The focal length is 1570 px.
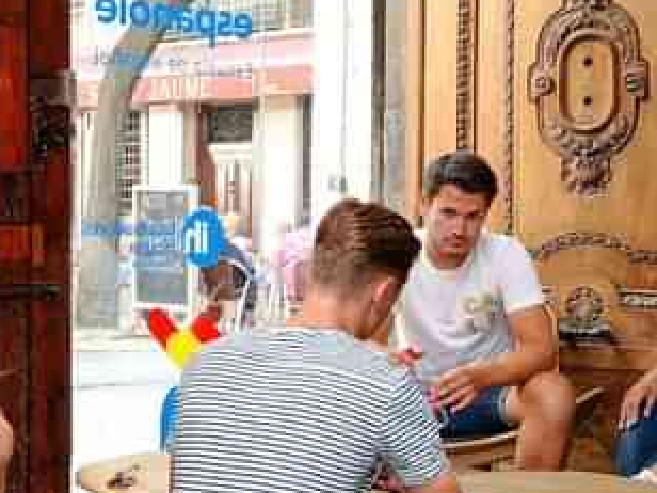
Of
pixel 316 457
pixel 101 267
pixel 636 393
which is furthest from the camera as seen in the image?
pixel 101 267

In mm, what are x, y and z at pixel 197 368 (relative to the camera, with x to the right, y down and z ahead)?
(-210, 195, 2517)

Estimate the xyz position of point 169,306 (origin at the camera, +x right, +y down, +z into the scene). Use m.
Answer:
(-0.51, 0.19, 5.07)

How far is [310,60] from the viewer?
18.6ft

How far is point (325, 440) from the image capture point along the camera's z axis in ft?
7.97

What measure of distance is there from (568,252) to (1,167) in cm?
196

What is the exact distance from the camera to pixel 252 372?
96.9 inches

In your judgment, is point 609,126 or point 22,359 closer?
point 22,359

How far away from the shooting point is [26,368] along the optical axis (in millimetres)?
4197

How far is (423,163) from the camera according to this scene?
5.48 metres

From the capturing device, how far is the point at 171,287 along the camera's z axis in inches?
200

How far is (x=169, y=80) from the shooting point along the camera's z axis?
16.6 feet

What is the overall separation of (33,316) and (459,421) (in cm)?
118

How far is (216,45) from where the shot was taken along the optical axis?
5210 mm

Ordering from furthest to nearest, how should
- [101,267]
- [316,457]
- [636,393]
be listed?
[101,267]
[636,393]
[316,457]

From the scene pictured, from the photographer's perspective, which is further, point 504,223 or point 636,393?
point 504,223

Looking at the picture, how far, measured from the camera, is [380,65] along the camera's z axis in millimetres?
5800

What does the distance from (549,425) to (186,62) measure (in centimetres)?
178

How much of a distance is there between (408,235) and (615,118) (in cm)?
259

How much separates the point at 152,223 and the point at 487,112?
1.20 m

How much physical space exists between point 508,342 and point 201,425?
6.51ft

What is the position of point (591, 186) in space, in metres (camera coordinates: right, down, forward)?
(0.85, -0.19, 5.11)
